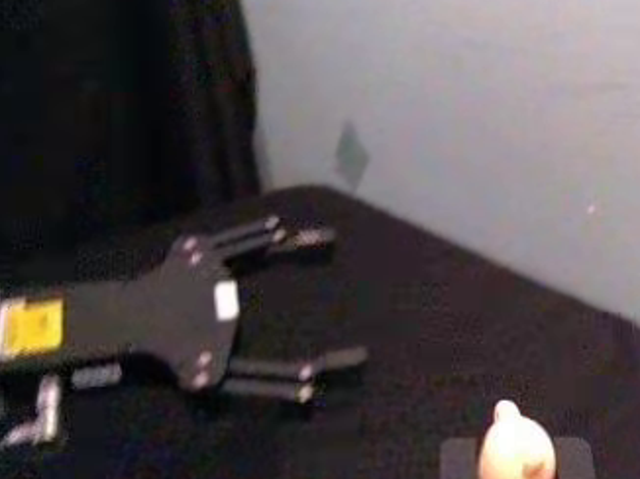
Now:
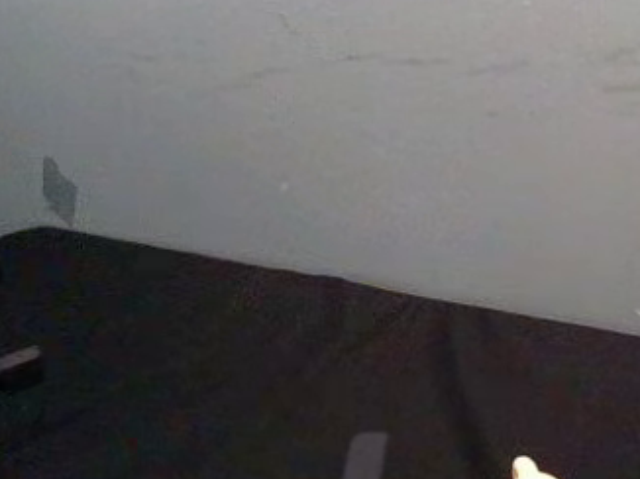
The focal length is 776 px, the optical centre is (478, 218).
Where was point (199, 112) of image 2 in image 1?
[520, 112]
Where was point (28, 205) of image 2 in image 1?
[318, 161]
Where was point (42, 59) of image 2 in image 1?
[371, 28]
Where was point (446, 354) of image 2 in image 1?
out of view
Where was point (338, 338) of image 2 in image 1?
[630, 390]
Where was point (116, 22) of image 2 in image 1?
[459, 5]
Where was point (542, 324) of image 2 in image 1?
out of view
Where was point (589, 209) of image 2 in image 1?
out of view
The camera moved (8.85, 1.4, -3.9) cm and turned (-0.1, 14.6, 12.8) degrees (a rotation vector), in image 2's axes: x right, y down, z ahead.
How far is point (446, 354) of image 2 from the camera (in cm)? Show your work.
Same point in image 1: out of view, so can't triangulate
Depth by eye ~ 49.4 cm
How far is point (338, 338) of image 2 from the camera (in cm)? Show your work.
Same point in image 1: (630, 390)
Lens distortion: small
Without the rotation = (630, 390) rotated by (0.1, -14.6, -12.8) degrees = (465, 369)
Shift in x = 465 - 338 = 127 px
Pixels from centre = 465 - 478 = -13 px
Depth = (focal length * move right - pixels from centre * move ahead) / shift = (776 * 8.85 - (-13) * (-3.9)) / 127 = (6867.6 - 50.7) / 127 = 6816.9 / 127 = 53.7 cm
